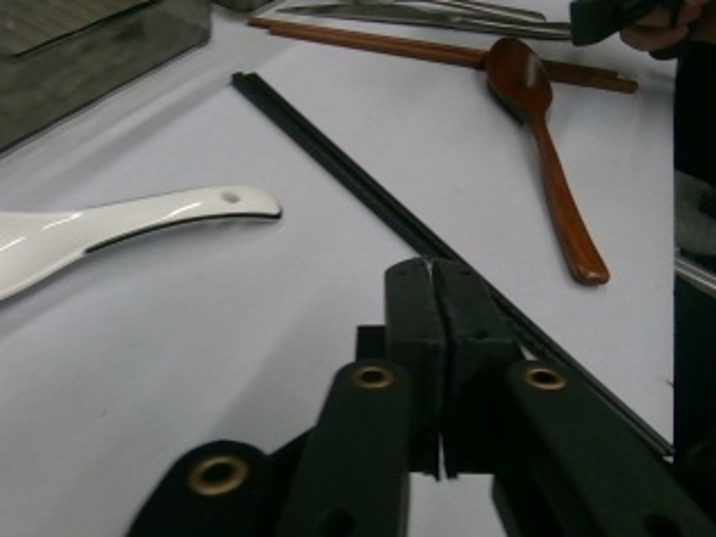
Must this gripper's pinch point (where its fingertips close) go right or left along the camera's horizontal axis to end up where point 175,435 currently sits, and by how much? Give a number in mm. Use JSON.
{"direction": "left", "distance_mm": 66}

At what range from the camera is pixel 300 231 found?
192mm

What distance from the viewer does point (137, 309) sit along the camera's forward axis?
0.158 m

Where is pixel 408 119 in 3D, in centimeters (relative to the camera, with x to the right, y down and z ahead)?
(2.7, -7.8, 25.4)

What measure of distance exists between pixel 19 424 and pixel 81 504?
0.028 m

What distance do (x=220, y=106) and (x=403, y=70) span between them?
114 mm

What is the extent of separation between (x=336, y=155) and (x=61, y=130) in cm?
11.0

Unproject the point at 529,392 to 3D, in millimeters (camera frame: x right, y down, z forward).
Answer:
(23, 17, 64)

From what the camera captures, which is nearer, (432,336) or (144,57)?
(432,336)

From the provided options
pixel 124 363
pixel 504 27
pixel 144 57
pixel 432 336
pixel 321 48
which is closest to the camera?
pixel 432 336

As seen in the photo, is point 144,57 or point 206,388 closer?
point 206,388

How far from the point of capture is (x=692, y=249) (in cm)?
91.5

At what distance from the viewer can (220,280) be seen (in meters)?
0.171

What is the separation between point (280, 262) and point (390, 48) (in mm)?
178

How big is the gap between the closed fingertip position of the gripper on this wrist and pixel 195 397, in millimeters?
77

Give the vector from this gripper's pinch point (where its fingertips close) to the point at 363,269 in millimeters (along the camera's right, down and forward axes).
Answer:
(-14, -7, 74)

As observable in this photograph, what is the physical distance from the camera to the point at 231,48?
0.261m

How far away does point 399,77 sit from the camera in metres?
0.278

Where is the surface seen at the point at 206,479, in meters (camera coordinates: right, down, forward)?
(-0.017, 0.023, 0.054)

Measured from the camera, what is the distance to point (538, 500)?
6.0 cm

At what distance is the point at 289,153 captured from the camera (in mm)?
219

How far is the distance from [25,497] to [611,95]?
0.367 meters

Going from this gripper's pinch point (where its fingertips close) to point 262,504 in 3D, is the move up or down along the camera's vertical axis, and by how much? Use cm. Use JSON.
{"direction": "down", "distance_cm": 1.8}

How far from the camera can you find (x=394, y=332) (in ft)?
0.249

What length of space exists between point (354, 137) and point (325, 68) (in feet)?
0.194

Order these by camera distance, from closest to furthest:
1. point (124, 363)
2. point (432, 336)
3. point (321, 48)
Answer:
point (432, 336)
point (124, 363)
point (321, 48)

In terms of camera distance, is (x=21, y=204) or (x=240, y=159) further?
(x=240, y=159)
